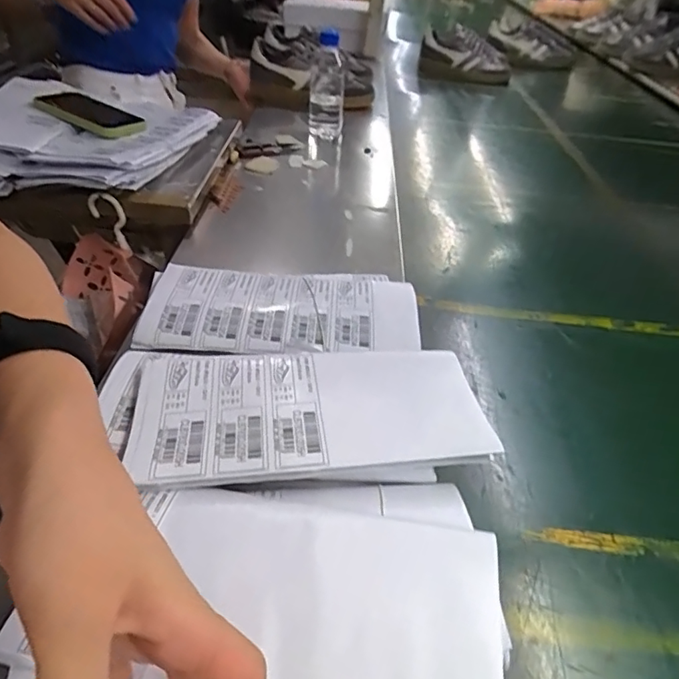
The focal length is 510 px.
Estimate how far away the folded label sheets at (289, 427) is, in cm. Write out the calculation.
Edges: (125, 449), (502, 442)
Physical size across the view ≈ 28.6 cm
Size in the image = √((502 − 125)² + (449 − 442)²) = 377 px
Distance from the camera = focal length × physical size ÷ size in the image = 510 × 28.6 ÷ 377 = 38.7 cm
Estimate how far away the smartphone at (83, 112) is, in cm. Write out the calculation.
Edges: (42, 95), (134, 134)
Physical size across the view ≈ 13.8 cm
Size in the image = √((134 − 42)² + (134 − 95)²) = 100 px
Distance from the camera = focal length × physical size ÷ size in the image = 510 × 13.8 ÷ 100 = 70.4 cm
